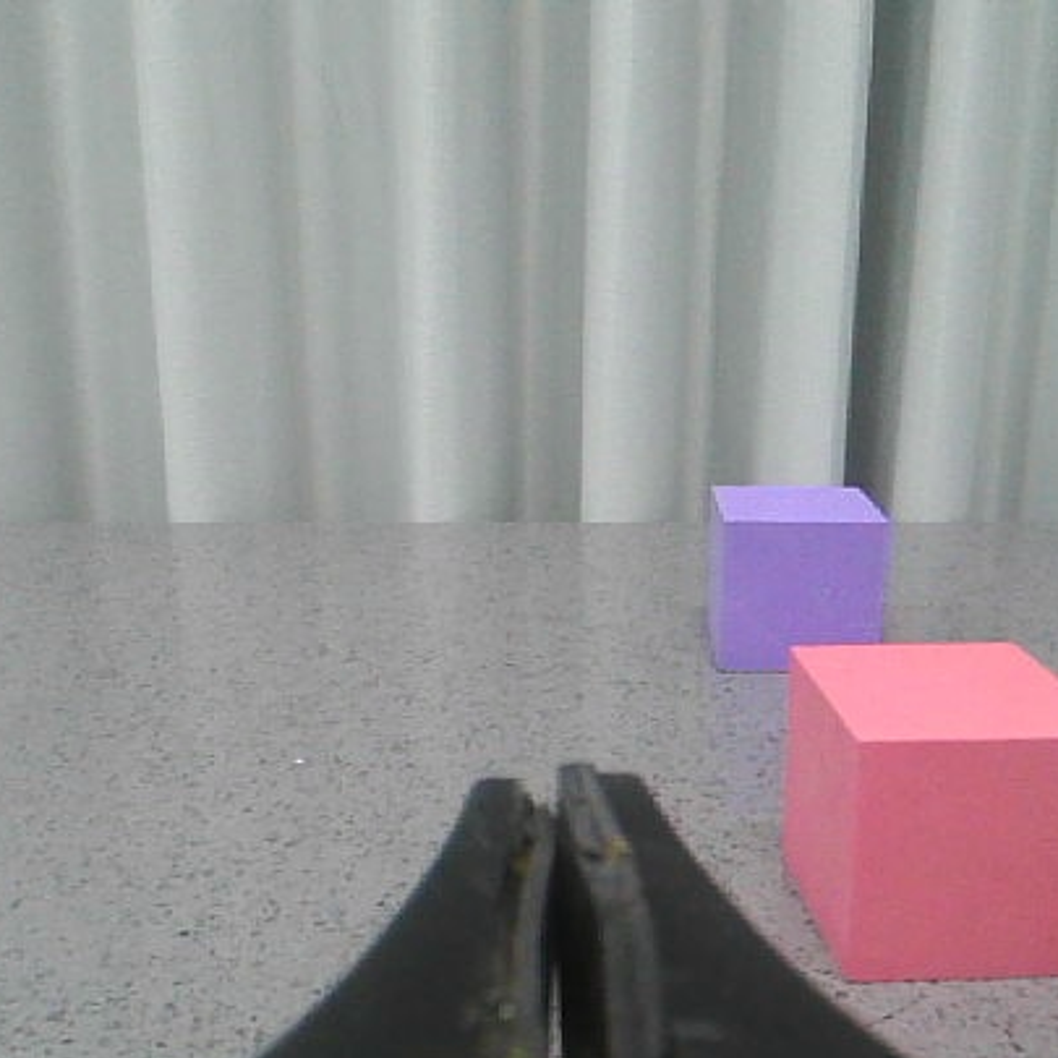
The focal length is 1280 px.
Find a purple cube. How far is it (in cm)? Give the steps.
Pixel: (798, 576)
Endpoints: (711, 579), (886, 579)
Size in pixels = 886 − 711 = 175 px
Actual size ≈ 6.5 cm
Distance from the camera = focal length × actual size / size in pixels = 1280 × 6.5 / 175 = 47.5 cm
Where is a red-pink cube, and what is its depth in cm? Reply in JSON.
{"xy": [952, 808], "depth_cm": 28.8}
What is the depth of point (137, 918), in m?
0.33
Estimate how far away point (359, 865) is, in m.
0.35
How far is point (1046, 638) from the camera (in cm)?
52.7
